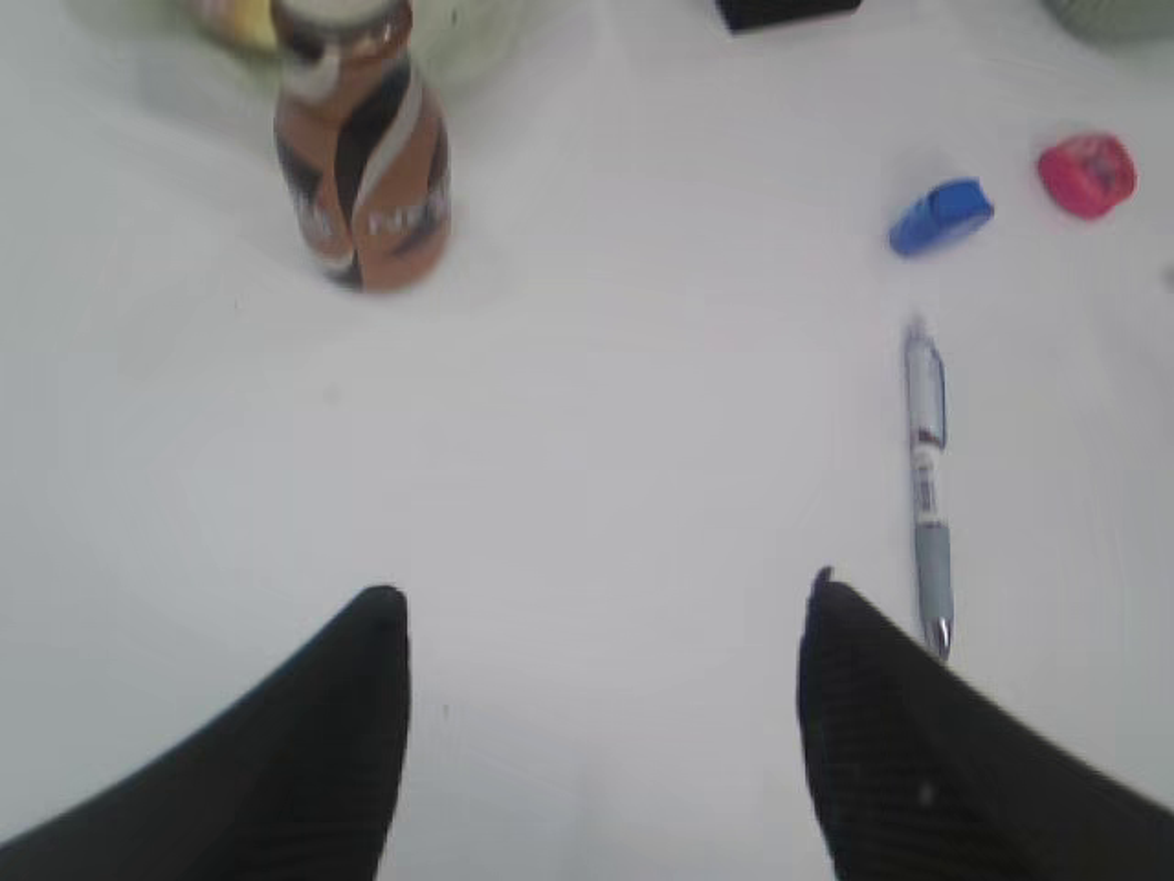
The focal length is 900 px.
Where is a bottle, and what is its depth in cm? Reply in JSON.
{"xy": [360, 123], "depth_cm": 27.4}
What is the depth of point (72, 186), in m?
0.370
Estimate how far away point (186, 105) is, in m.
0.389
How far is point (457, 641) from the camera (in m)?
0.333
